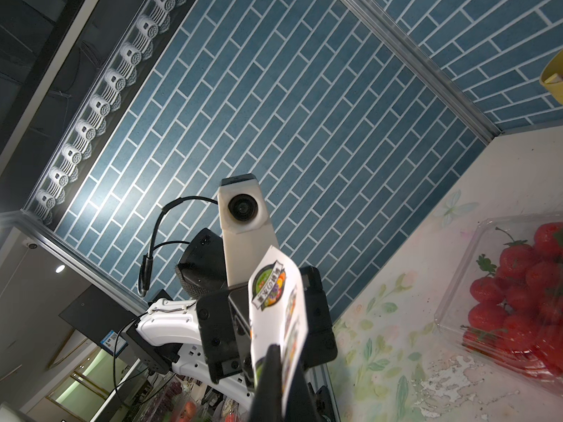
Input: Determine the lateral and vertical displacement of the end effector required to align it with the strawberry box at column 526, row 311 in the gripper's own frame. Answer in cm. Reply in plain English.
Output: The sideways and vertical offset from the gripper's axis to the strawberry box at column 526, row 311 is 30.5 centimetres right and 14.1 centimetres down.
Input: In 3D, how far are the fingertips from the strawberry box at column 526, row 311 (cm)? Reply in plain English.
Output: The strawberry box lies roughly 36.9 centimetres from the fingertips.
